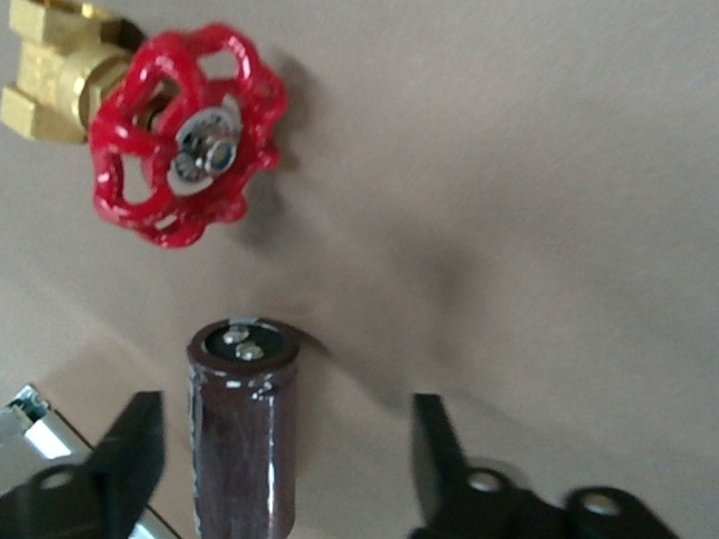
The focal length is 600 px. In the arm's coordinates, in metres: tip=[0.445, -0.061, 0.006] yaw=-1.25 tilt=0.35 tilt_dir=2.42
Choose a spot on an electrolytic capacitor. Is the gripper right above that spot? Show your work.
Electrolytic capacitor: at (242, 439)
Where the gripper would land: (286, 440)
Gap right in the picture ≈ -0.006 m
Gap up in the picture ≈ 0.009 m
Picture right, in the arm's axes = (cos(yaw), sin(yaw)) = (cos(-1.25), sin(-1.25)) = (0.315, -0.949)
Picture up, in the arm's axes = (-sin(yaw), cos(yaw)) = (0.949, 0.315)
Move = gap right * picture right + gap up * picture up = -0.006 * (0.315, -0.949) + 0.009 * (0.949, 0.315) = (0.007, 0.009) m
Goal = tip + move = (0.445, -0.061) + (0.007, 0.009) = (0.452, -0.052) m
Length of the move = sqrt(0.007^2 + 0.009^2) = 0.011 m
Lined up (within 0.02 m)? 0.011 < 0.02, so yes
